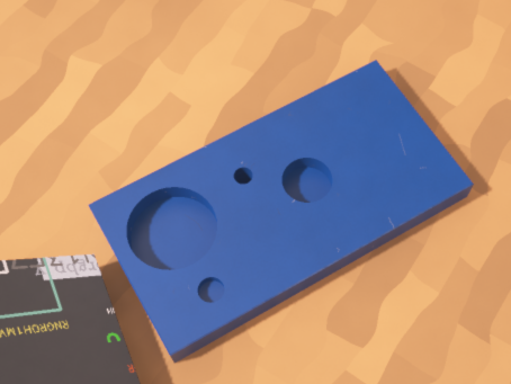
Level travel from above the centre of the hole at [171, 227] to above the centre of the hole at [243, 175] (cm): 3.8
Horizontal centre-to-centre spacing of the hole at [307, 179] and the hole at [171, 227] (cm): 6.1
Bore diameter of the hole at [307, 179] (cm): 2.2
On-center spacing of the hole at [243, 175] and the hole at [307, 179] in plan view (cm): 2.8
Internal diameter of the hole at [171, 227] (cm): 3.8
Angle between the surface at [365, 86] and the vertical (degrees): 90
